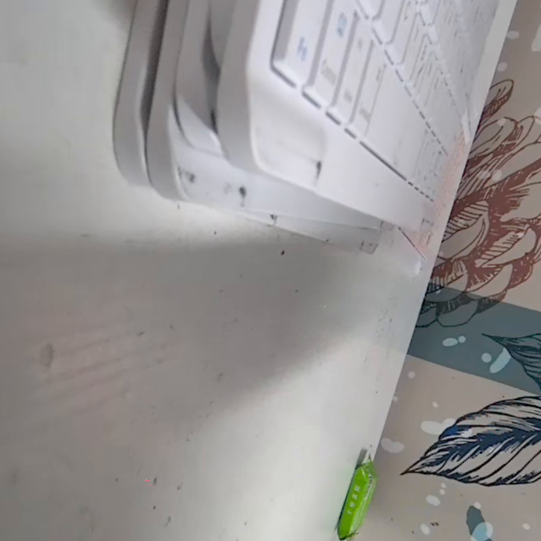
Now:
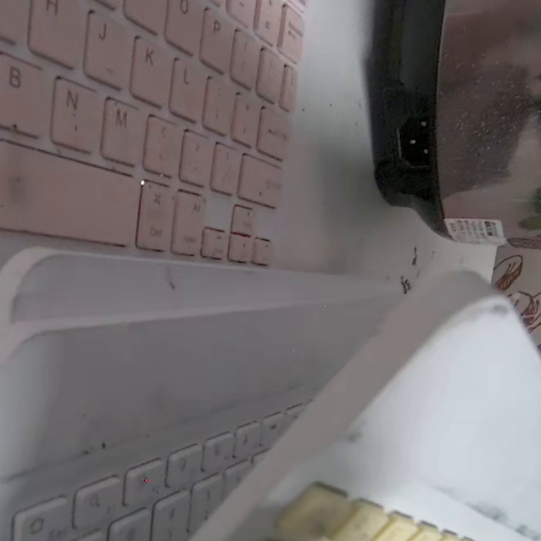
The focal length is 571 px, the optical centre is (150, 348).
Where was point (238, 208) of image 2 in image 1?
out of view
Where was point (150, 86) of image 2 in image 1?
out of view
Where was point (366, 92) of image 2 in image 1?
out of view
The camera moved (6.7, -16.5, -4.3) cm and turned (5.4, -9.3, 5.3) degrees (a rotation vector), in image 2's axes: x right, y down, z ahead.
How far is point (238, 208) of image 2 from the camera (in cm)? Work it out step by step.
In image 1: out of view, so can't triangulate
Depth ≈ 20.4 cm
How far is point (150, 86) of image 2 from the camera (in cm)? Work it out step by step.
In image 1: out of view, so can't triangulate
Depth ≈ 15.8 cm
